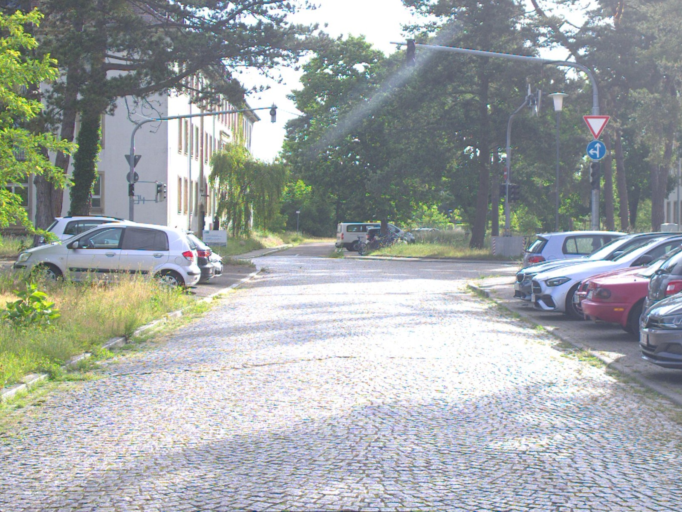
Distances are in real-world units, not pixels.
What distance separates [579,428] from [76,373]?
5732 mm

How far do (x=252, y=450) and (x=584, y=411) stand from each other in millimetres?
3869

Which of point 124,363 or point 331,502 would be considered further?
point 124,363

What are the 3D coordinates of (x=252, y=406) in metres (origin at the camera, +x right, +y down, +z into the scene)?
(-0.74, 1.25, 12.22)

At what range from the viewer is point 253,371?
15406 millimetres

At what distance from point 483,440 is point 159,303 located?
43.2 feet

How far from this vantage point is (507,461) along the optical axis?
31.7 feet

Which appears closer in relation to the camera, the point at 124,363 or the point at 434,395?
the point at 434,395

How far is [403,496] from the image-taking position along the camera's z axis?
27.1 ft

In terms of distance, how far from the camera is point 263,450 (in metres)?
9.86

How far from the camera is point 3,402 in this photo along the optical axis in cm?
1242

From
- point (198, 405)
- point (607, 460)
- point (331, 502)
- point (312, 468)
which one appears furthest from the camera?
point (198, 405)

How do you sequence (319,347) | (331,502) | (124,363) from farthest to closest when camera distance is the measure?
(319,347)
(124,363)
(331,502)

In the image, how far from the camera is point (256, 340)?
1939 centimetres

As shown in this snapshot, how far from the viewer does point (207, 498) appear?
8.18 m

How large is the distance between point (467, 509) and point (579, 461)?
1.88 m

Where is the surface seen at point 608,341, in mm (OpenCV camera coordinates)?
(3818, 1205, 20874)

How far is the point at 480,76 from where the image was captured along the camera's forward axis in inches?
2758

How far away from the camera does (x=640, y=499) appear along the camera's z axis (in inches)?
336

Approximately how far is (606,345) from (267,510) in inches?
499

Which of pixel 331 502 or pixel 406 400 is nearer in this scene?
pixel 331 502

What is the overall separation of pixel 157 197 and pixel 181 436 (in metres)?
68.6

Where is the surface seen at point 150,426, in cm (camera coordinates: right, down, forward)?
(-146, 130, 1119)
